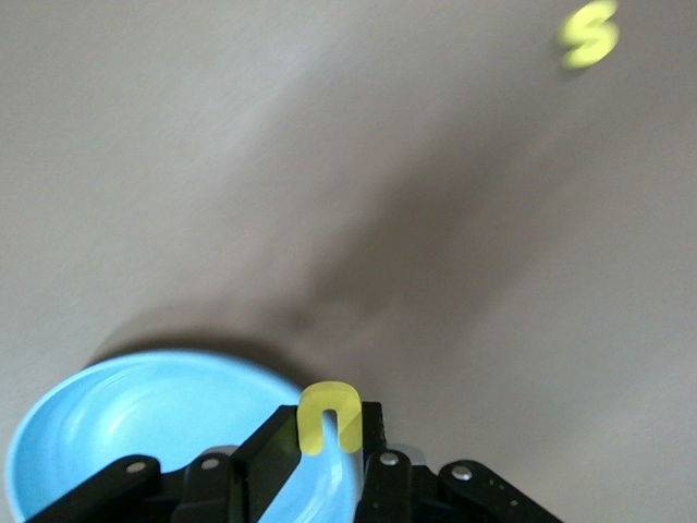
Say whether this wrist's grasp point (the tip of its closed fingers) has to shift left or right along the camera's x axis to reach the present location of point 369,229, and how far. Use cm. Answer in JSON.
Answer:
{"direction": "right", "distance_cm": 2.0}

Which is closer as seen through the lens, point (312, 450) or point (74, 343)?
point (312, 450)

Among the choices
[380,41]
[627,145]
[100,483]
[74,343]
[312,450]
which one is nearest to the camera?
[100,483]

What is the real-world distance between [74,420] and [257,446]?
0.179 metres

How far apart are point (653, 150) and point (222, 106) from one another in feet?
0.718

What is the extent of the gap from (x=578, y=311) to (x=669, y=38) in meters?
0.143

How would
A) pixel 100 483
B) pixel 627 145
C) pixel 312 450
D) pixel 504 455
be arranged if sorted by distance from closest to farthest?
pixel 100 483 < pixel 312 450 < pixel 627 145 < pixel 504 455

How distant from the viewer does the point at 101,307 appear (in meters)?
0.230

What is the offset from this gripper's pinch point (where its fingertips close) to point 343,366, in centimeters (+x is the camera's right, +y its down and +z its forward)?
(0.5, -0.3, 8.5)

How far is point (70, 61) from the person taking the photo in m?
0.190

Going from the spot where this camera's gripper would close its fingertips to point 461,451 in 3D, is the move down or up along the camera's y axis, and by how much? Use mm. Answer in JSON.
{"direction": "down", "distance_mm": 59}

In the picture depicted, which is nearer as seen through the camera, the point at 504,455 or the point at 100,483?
the point at 100,483

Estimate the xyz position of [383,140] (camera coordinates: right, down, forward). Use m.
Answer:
(0.016, -0.062, 0.208)

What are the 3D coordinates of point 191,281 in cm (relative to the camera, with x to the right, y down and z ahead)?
(-8.7, 0.8, 22.7)

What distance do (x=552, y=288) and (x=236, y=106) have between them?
195 mm

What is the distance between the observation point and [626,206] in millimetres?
225

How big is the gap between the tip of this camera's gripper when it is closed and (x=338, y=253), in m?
0.093

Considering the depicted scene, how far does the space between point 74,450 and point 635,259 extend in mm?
345

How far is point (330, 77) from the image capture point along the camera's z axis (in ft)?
0.649

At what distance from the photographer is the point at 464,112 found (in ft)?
0.675

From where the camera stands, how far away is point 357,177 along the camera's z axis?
214mm

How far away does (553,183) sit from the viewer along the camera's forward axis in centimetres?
21.9

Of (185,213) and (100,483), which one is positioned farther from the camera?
(185,213)

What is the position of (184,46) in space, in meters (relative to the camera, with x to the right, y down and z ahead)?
(-0.076, -0.100, 0.190)

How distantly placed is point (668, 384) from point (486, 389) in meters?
0.117

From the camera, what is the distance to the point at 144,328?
235mm

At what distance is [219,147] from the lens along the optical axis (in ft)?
0.674
